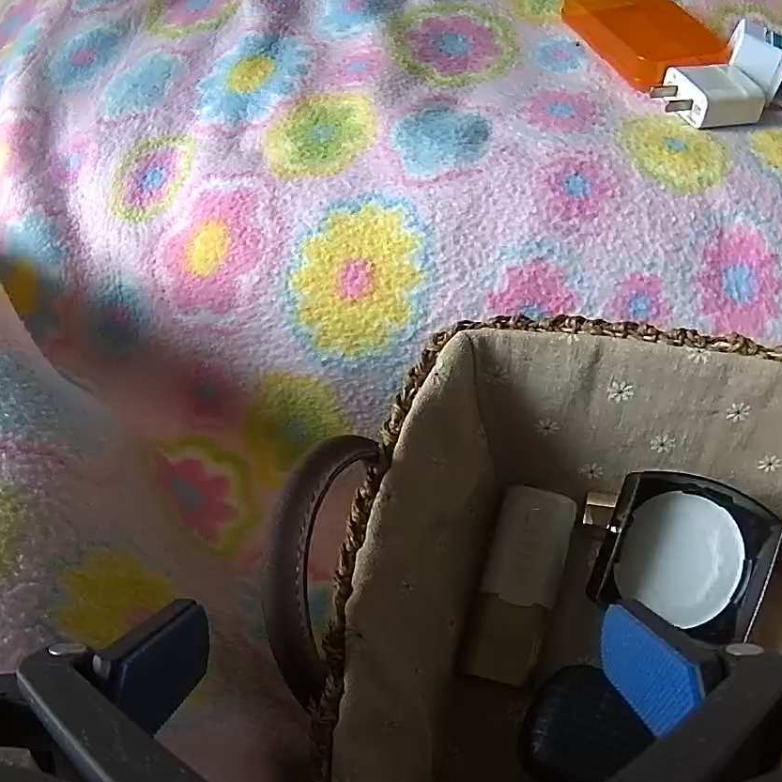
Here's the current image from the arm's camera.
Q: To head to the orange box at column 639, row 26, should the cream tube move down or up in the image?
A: Up.
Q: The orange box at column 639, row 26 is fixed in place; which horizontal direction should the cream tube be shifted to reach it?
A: Right.
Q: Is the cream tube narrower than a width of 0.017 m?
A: Nope.
